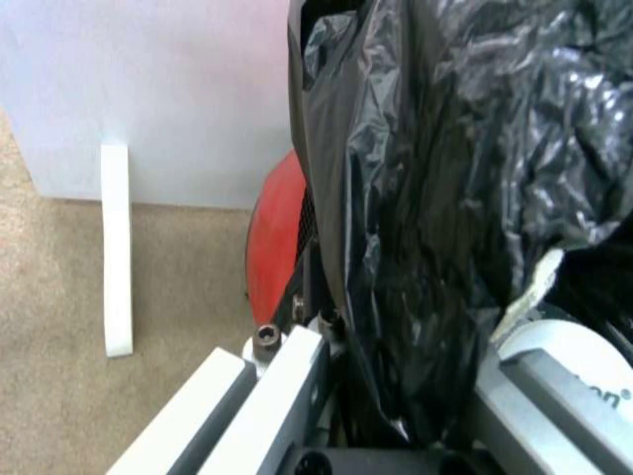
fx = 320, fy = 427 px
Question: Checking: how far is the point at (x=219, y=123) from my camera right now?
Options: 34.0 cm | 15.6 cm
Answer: 34.0 cm

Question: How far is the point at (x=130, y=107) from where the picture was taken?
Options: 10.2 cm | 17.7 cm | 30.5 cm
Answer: 30.5 cm

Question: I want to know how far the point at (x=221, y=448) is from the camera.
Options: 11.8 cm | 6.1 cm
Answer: 6.1 cm

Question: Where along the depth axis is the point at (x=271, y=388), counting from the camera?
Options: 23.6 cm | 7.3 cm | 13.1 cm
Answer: 7.3 cm

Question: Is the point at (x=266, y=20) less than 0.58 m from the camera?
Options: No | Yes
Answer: Yes

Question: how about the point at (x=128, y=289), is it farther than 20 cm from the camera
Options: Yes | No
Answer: Yes

